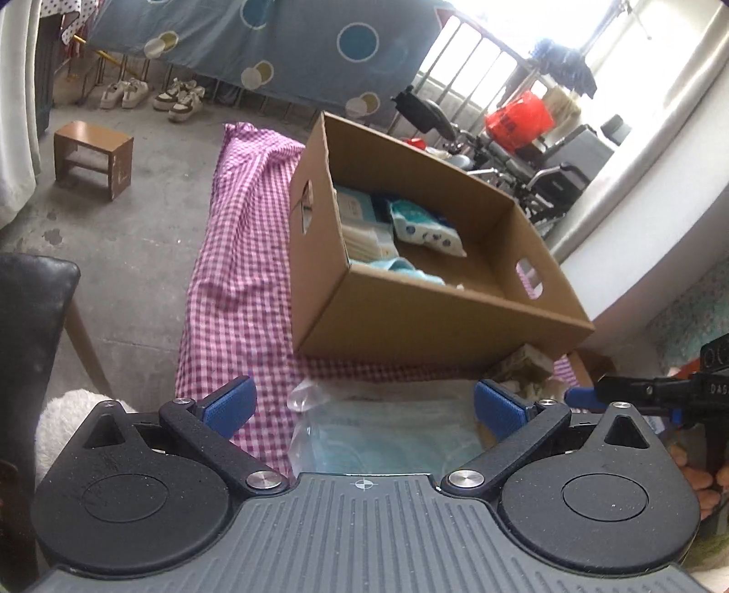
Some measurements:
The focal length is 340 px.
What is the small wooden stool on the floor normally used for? It is normally used for sitting on.
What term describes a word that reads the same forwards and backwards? A palindrome
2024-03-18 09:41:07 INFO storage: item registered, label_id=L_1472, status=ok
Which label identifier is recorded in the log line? L_1472
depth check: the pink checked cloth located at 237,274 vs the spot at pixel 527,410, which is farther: The more distant is the pink checked cloth located at 237,274.
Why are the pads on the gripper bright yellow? They are blue, not yellow.
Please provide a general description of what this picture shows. A gripper with dark grey jaws and blue pads faces a surface covered with a checked cloth, on which an open cardboard box and a clear plastic bag rest, with a concrete floor and various household items beyond.
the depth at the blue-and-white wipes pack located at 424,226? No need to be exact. Its depth is about 441mm.
